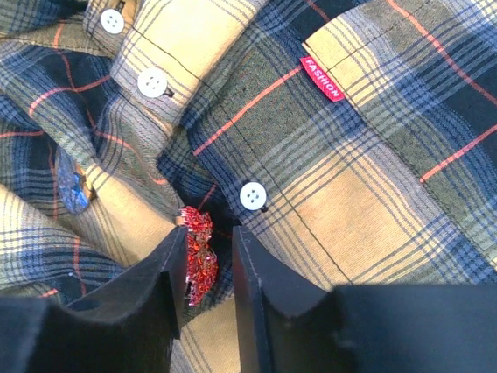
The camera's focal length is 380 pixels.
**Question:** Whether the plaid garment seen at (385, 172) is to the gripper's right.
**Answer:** yes

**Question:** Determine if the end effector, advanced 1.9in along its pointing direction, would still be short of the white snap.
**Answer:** no

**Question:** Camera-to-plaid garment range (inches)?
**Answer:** 6.0in

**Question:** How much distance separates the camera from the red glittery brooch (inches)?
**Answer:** 6.9in

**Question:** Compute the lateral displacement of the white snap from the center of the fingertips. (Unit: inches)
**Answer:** right 1.0in

